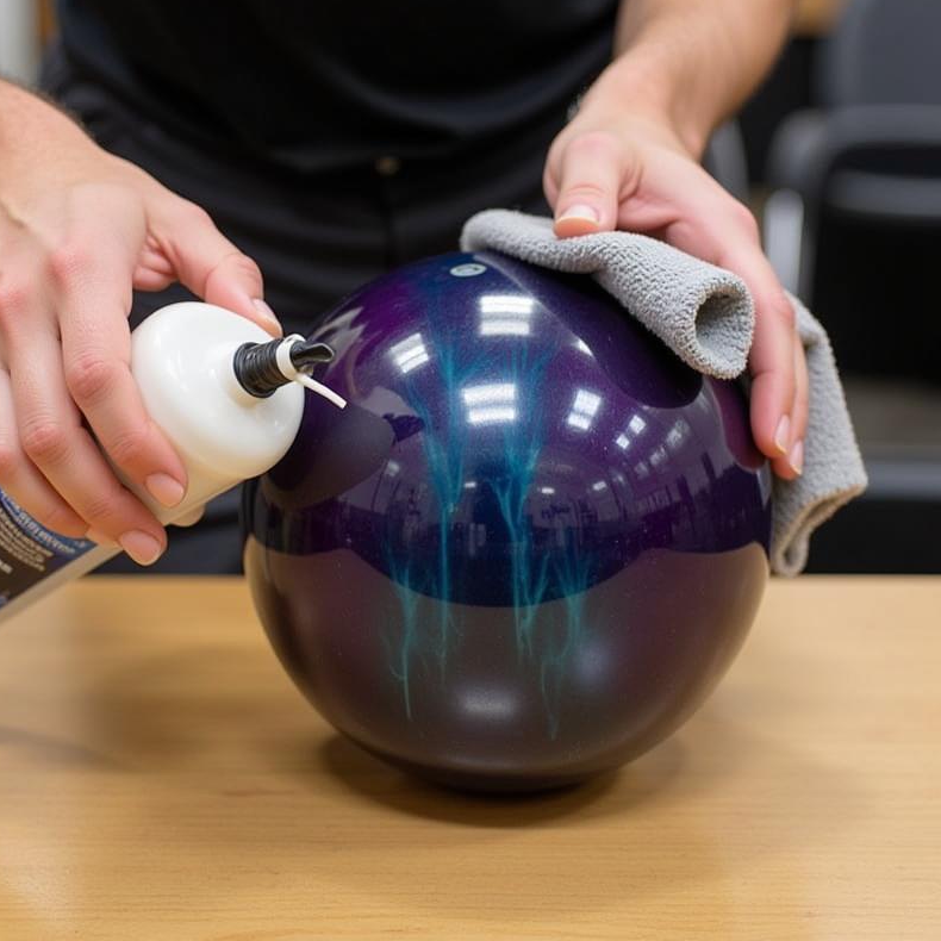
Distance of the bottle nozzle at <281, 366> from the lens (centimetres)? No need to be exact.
103 cm.

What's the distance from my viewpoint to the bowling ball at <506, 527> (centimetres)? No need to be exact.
The camera is 105 cm from the bowling ball at <506, 527>.

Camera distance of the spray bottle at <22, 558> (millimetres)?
About 1109 mm.

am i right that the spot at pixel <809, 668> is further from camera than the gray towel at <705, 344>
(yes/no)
yes

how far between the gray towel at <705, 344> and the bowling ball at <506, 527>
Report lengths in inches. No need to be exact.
About 5 in apart.

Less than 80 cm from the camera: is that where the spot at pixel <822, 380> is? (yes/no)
no

